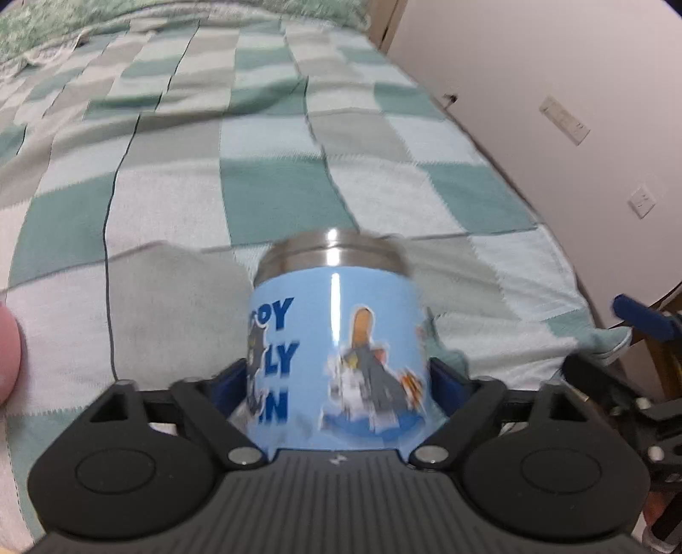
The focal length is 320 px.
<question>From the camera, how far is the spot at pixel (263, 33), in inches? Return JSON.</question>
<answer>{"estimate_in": 20}</answer>
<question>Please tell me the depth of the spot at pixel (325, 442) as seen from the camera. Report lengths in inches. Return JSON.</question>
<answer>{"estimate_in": 4}</answer>
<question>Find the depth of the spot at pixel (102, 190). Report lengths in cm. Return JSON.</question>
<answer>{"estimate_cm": 21}</answer>
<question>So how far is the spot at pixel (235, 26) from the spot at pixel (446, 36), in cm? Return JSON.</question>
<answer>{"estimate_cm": 145}</answer>
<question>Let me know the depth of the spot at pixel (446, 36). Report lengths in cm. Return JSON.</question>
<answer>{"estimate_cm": 135}</answer>
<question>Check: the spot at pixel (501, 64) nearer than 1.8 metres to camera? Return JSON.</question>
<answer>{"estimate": true}</answer>
